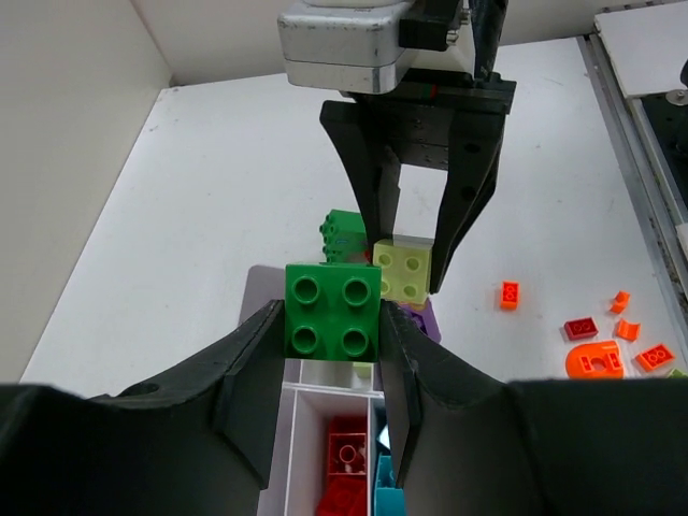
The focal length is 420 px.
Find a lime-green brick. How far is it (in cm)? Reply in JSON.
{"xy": [404, 260], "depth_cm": 23.4}
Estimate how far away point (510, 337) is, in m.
0.41
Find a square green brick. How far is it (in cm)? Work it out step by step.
Pixel: (330, 300)
Endpoints: (285, 310), (379, 314)
Span in the image = √((379 - 285)² + (314 - 310)²) = 94 px
True span ≈ 3.0 cm
Distance = focal length · true span / span in the image = 420 · 3.0 / 94 = 13.4 cm
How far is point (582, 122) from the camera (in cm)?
53.7
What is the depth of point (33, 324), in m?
0.51
